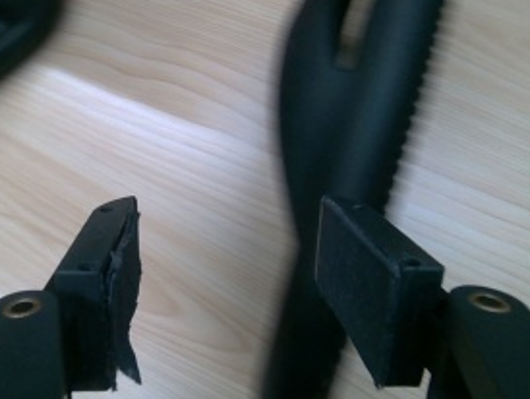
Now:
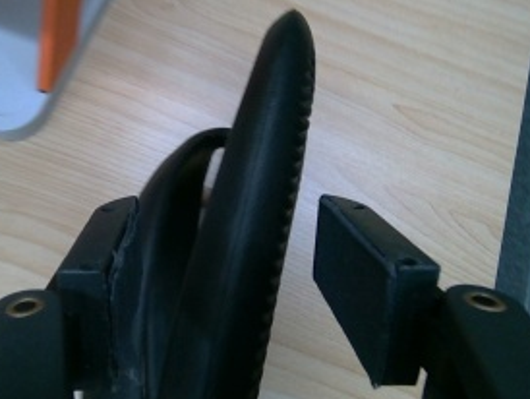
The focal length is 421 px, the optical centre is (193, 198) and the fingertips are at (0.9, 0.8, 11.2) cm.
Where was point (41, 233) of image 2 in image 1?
[200, 63]
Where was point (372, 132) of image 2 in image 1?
out of view
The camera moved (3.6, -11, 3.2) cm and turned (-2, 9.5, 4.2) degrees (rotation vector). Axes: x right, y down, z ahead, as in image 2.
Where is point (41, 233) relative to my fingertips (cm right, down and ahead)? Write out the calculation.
Match in image 1: (200, 63)
Lens distortion: small
Without the rotation = (200, 63) rotated by (2, -9.5, -4.2) degrees = (119, 47)
Disparity in y = 47 − 233 = -186 px
Pixels from centre = 47 − 198 = -151 px
Depth = (focal length × move down − pixels from centre × move ahead) / disparity = (421 × (-11) − (-151) × 3.2) / (-186) = (-4631 − (-483.2)) / (-186) = -4147.8 / (-186) = 22.3 cm
Right of the camera = (x − centre x) × depth / focal length = (41 − 193) × 22.3 / 421 = -8.1 cm
Down from the camera = (y − centre y) × depth / focal length = (233 − 198) × 22.3 / 421 = 1.9 cm
Offset = (right, down, depth) − fingertips = (-8.1, 1.9, 22.3) − (0.9, 0.8, 11.2) = (-9.0, 1.1, 11.1) cm
Is that point where the fingertips would close? no
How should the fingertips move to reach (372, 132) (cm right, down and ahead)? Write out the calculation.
Match in image 1: out of view, so can't triangulate
Depth by eye ≈ 25.3 cm
Right of the camera = (x − centre x) × depth / focal length = (372 − 193) × 25.3 / 421 = 10.8 cm
Down from the camera = (y − centre y) × depth / focal length = (132 − 198) × 25.3 / 421 = -4.0 cm
Offset = (right, down, depth) − fingertips = (10.8, -4.0, 25.3) − (0.9, 0.8, 11.2) = (9.9, -4.8, 14.1) cm
Is that point where the fingertips would close? no
